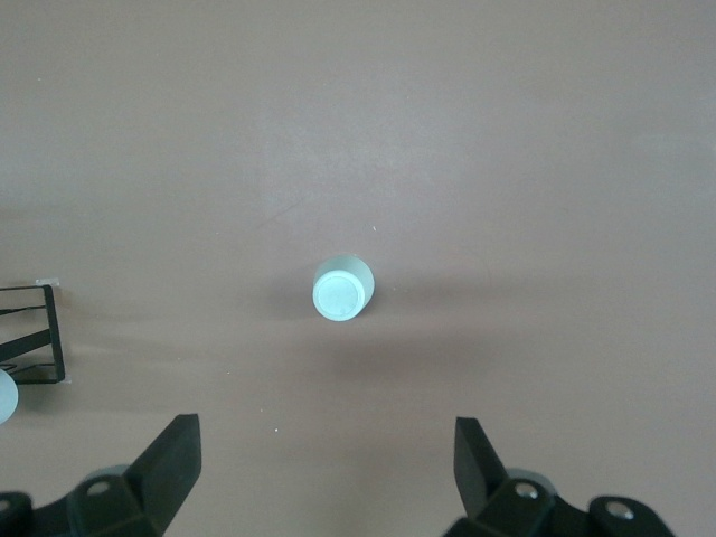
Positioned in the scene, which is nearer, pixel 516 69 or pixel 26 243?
pixel 516 69

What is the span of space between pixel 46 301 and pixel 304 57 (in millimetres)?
457

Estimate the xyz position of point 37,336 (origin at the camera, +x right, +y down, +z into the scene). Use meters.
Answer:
(-0.404, 0.082, 0.535)

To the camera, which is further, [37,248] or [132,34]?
[37,248]

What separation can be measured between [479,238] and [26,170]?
22.76 inches

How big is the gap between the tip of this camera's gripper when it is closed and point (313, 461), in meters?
0.467

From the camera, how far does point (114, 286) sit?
0.561 metres

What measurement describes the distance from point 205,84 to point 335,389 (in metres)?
0.416

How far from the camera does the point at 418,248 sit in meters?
0.541

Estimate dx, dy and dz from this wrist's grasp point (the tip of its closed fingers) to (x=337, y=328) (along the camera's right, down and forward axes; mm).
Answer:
(-19, 15, 394)

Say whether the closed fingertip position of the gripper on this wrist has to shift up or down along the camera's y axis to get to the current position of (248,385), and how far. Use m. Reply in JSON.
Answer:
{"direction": "down", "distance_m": 0.093}

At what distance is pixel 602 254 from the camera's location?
0.533 metres

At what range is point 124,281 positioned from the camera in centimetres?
55.9

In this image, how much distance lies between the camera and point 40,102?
532 millimetres

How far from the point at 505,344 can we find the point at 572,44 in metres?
0.368

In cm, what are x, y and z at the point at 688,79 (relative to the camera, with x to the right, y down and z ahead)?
(38.4, -22.3, 50.3)

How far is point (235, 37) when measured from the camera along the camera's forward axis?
0.514 m

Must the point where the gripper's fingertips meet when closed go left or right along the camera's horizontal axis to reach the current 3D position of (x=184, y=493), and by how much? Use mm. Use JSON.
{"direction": "left", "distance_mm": 45}

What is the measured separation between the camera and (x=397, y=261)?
544 mm

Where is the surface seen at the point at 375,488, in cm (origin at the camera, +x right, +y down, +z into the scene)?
(2.0, 29.6, 58.5)

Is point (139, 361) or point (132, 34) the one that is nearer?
point (132, 34)

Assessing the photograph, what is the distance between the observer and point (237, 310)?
55.9cm

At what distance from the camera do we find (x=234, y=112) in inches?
20.69

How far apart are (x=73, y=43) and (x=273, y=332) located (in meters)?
0.430

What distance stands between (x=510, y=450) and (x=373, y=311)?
262 mm
